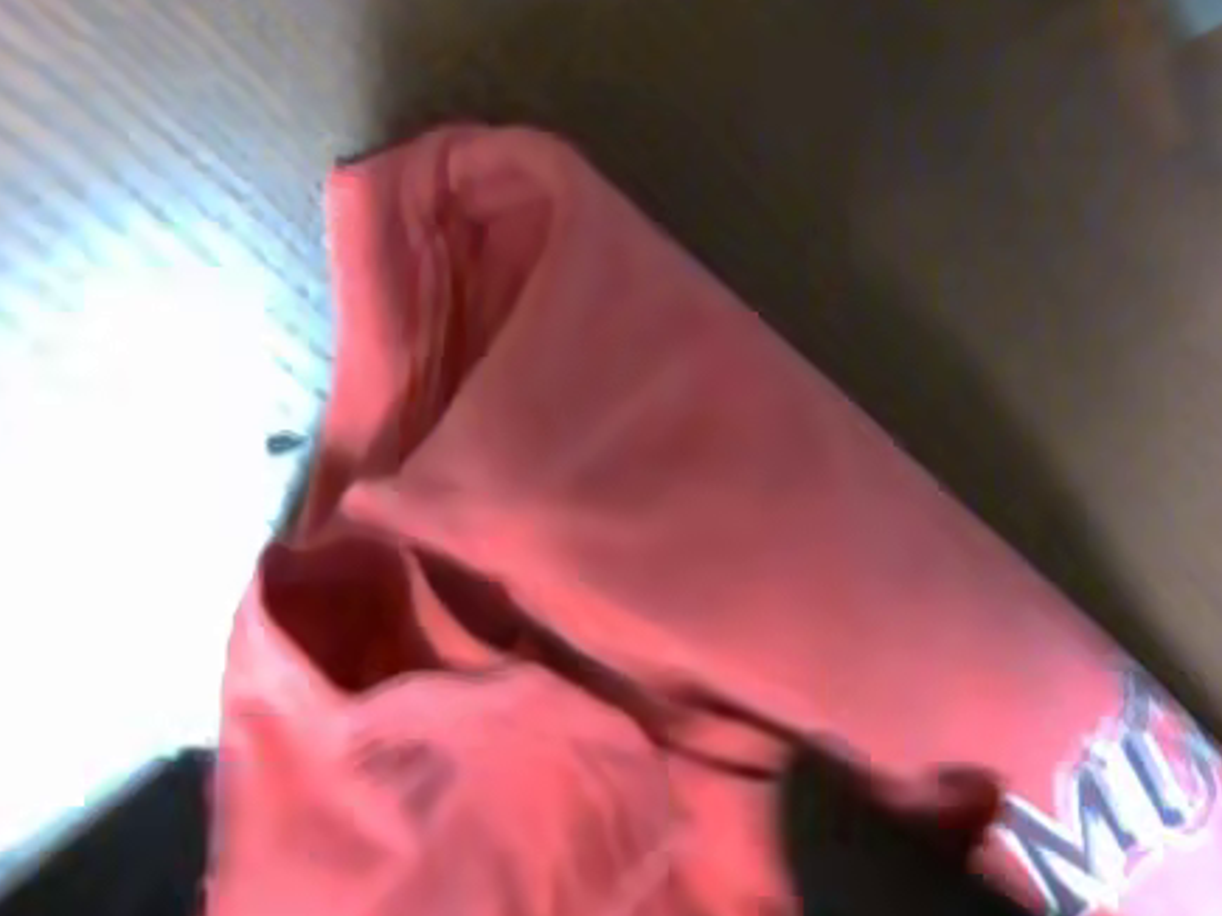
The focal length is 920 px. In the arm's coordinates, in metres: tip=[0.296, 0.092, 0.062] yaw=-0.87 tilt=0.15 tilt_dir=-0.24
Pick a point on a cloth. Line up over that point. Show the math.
Cloth: pixel (622, 580)
Spot straight below the gripper: (454, 574)
Offset right in the image ≈ 0.023 m
Offset up in the image ≈ 0.003 m
Image right, in the arm's axes = (cos(yaw), sin(yaw)) = (cos(-0.87), sin(-0.87)) = (0.645, -0.764)
Image up, in the arm's axes = (-sin(yaw), cos(yaw)) = (0.764, 0.645)
Move = offset right × image right + offset up × image up = 0.023 × (0.645, -0.764) + 0.003 × (0.764, 0.645) = (0.017, -0.016) m
Goal = tip + move = (0.296, 0.092) + (0.017, -0.016) = (0.313, 0.076) m
Length of the move = √(0.017² + (-0.016)²) = 0.023 m
Already lined up (within 0.02 m)? 0.023 ≥ 0.02, so no
